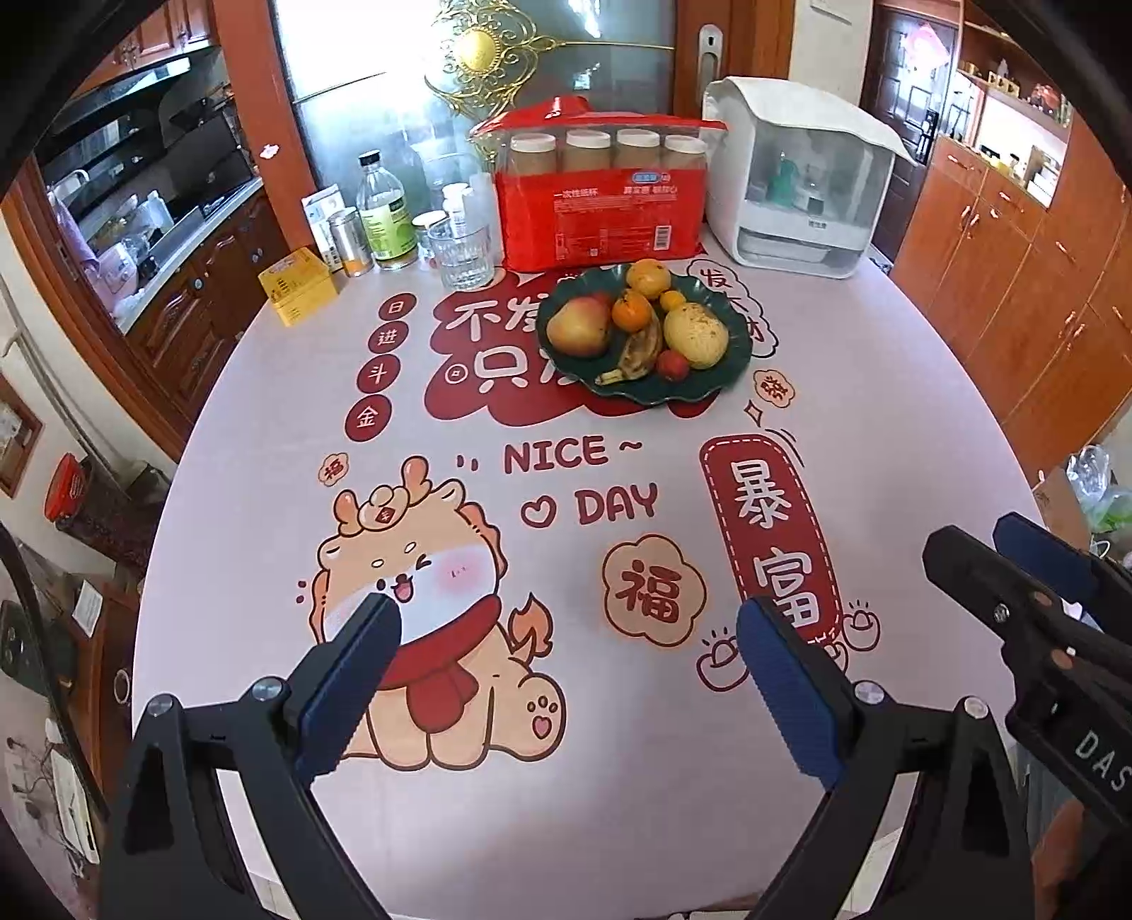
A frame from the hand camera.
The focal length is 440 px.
Q: A crop window starts centred on the image; to move it farther from the yellow box near x=298, y=285, should it slide left or right?
Options: right | left
A: right
Q: Treating the picture as a map oriented with south at the top, which is further south: the spotted pear near x=697, y=335 or the white cabinet appliance near x=800, y=177?
Options: the spotted pear | the white cabinet appliance
A: the white cabinet appliance
Q: From the camera's view, the white cabinet appliance near x=800, y=177 is on which side of the apple near x=579, y=328: left or right?
Options: right | left
A: right
Q: If the photo were read like a map with north at the top, which of the white cabinet appliance near x=800, y=177 or the apple near x=579, y=328 would be further north?
Options: the apple | the white cabinet appliance
A: the white cabinet appliance
